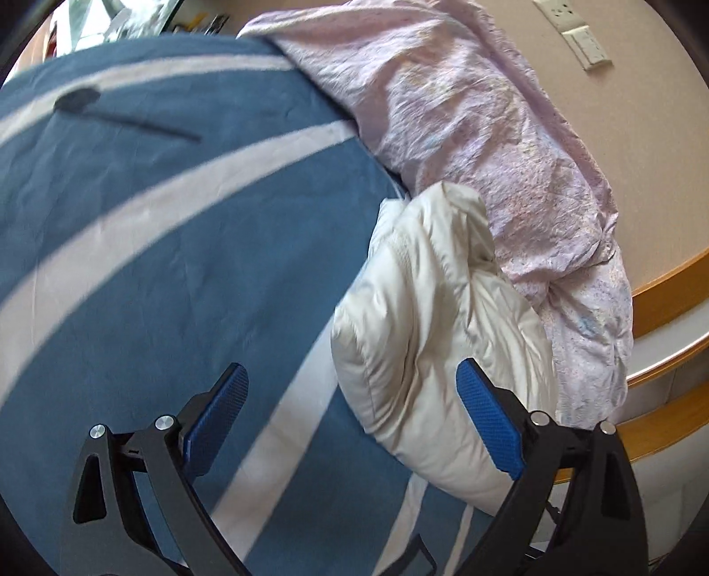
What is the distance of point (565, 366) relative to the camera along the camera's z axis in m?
0.41

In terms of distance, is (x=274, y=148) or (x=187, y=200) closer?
(x=187, y=200)

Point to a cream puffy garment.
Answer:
(434, 336)

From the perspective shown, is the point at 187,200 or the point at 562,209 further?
the point at 562,209

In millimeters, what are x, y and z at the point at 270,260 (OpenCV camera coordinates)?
(-49, -16, 157)

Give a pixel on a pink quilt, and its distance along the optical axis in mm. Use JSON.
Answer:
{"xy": [465, 132], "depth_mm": 275}

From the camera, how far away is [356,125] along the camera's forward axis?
32.5 cm

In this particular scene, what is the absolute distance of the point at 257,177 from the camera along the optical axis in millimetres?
170

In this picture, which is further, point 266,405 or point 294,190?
point 294,190

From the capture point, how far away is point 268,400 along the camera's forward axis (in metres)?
0.12

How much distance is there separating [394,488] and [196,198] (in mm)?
230

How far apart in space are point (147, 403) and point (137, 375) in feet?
0.04

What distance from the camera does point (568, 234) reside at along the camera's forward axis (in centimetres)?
32.7

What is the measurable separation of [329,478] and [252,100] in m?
0.30

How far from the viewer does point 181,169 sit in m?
0.13

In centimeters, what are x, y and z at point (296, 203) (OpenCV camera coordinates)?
(-4.2, -6.2, 19.0)

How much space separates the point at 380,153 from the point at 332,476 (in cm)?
33.7

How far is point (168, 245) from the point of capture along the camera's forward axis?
0.366 feet

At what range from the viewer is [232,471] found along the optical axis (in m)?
0.10
